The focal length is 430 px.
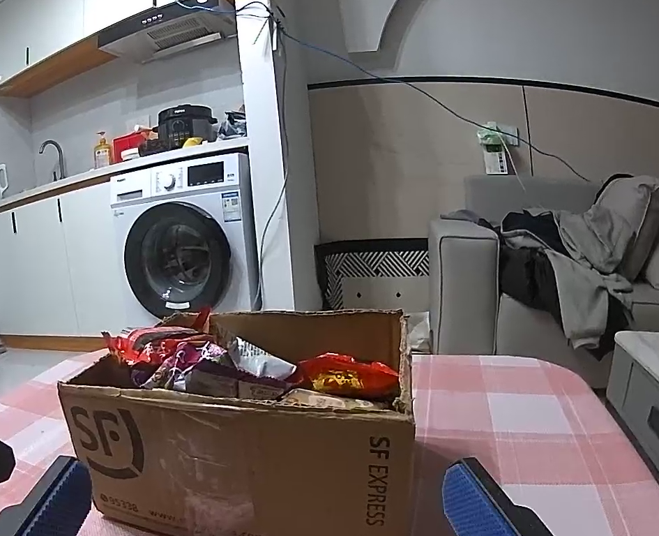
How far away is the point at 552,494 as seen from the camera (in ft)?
0.97

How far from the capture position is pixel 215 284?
2.04m

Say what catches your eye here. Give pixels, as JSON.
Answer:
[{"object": "snack packets", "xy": [248, 359]}]

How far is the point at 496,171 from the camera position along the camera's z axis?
235.1 cm

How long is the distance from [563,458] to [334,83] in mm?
2588

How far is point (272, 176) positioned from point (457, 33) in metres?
1.59

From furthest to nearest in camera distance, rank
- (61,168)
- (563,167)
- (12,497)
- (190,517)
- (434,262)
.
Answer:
(61,168), (563,167), (434,262), (12,497), (190,517)

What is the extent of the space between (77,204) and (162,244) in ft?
2.36

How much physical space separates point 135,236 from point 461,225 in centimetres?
164.9

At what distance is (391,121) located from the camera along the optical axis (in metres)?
2.52

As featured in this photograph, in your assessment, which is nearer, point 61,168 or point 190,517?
point 190,517

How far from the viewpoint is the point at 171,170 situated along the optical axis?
205.0cm

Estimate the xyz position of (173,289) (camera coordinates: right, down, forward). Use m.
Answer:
(-0.818, 0.100, 2.153)

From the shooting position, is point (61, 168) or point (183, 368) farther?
point (61, 168)

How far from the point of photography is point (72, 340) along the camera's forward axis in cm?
250.6

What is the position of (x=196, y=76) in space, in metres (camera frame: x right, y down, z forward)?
(-0.877, -1.392, 2.709)

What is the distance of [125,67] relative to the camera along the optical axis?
2775mm

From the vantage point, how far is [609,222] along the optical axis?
1.69m
